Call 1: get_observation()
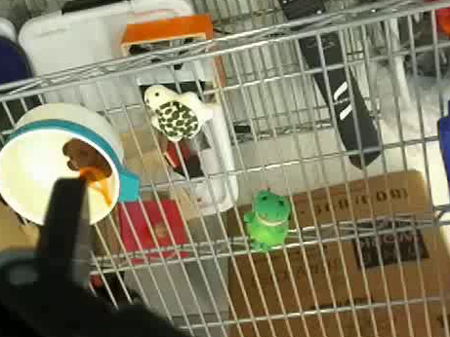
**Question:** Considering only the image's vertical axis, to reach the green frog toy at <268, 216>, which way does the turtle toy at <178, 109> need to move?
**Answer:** down

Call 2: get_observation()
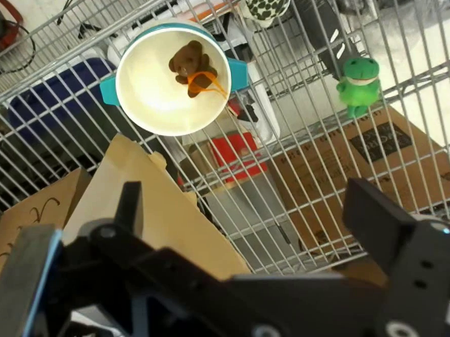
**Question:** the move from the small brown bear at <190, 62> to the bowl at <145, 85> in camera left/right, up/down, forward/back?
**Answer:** left 5.2 cm, down 2.2 cm and forward 2.0 cm

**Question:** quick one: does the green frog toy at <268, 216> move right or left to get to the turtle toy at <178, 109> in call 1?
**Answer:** left

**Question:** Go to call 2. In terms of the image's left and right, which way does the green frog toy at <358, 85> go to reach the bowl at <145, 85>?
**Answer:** left

